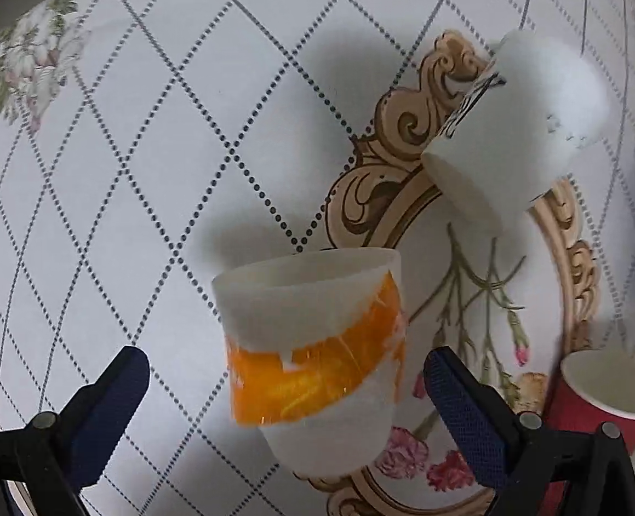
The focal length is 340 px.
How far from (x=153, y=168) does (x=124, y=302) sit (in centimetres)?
9.7

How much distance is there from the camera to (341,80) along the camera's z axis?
0.623 ft

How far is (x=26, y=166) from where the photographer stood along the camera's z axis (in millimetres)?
201

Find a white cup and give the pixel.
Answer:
(517,142)

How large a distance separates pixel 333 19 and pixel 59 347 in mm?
333

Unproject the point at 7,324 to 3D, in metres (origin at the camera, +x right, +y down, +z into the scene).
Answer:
(-0.294, 0.068, 0.218)

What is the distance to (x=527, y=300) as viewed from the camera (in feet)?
0.625

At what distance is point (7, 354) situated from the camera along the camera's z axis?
22.3cm

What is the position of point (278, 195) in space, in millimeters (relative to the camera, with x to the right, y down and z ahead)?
(-23, -38, 200)

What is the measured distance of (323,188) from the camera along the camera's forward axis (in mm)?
198

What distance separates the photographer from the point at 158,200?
0.202m

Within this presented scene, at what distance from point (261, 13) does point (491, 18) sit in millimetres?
167

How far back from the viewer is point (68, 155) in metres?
0.201

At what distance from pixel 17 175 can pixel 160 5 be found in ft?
0.623

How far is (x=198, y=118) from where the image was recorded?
196 mm

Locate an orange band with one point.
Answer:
[318,359]
